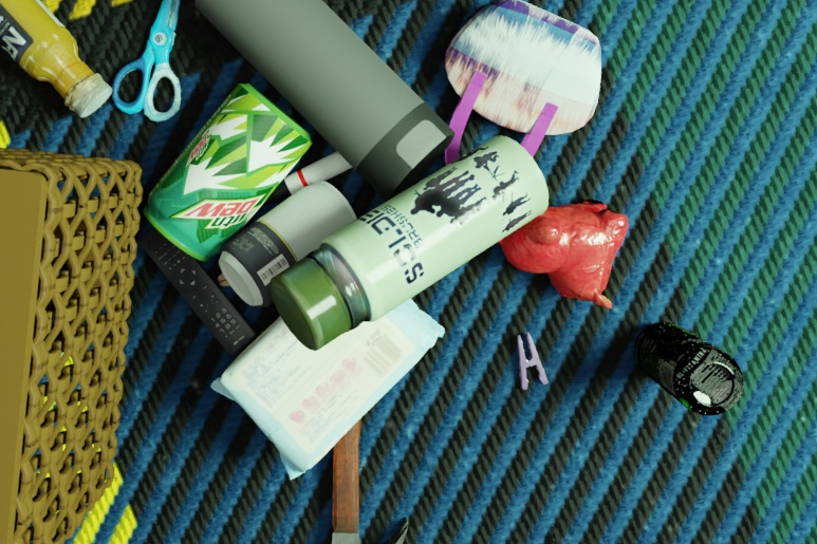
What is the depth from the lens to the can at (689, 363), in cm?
80.6
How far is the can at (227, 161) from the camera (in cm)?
84.7
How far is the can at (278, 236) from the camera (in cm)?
84.1
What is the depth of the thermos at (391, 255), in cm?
77.1
